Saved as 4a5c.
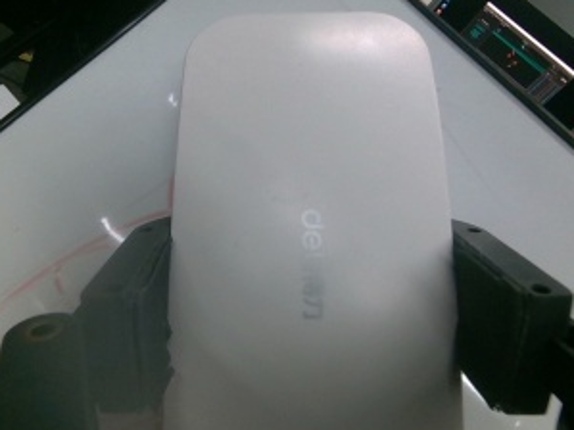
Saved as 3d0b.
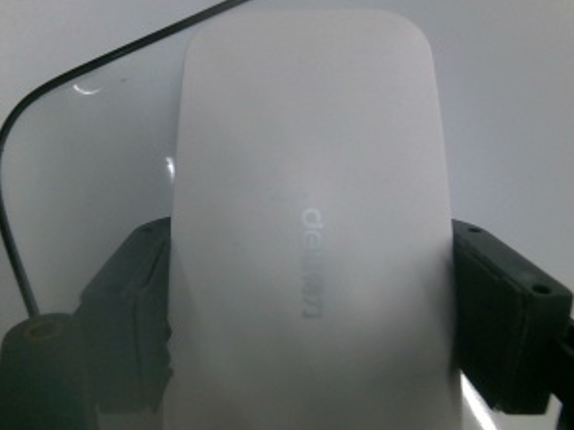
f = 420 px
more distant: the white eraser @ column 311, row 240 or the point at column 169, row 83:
point at column 169, row 83
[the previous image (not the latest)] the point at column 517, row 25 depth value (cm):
139
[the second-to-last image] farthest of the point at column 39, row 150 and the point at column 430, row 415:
point at column 39, row 150
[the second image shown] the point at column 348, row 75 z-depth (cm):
10
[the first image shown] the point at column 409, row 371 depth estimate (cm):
8
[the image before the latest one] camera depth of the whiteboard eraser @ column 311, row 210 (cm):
9
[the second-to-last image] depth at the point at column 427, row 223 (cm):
9
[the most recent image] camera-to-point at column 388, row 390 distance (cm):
8
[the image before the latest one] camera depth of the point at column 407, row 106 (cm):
10
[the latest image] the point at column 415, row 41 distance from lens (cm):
10
